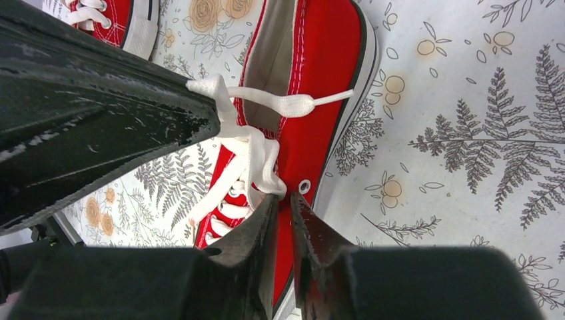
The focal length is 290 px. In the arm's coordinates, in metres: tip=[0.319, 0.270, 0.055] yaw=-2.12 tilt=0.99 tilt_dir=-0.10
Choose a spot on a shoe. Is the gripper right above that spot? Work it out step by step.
Shoe: pixel (118, 21)
Where the gripper would land: (283, 198)
Offset right in the picture: about -0.191 m
Offset up in the picture: about 0.146 m
Picture right, in the arm's axes = (cos(yaw), sin(yaw)) = (cos(-2.12), sin(-2.12)) = (-0.522, -0.853)
Picture up, in the arm's axes = (-sin(yaw), cos(yaw)) = (0.853, -0.522)
Move = offset right * picture right + offset up * picture up = -0.191 * (-0.522, -0.853) + 0.146 * (0.853, -0.522) = (0.224, 0.087) m
New position = tip + move = (0.319, 0.270) + (0.224, 0.087) = (0.543, 0.357) m
Distance to move = sqrt(0.224^2 + 0.087^2) = 0.240 m
Lined up (within 0.02 m)? 0.240 >= 0.02, so no
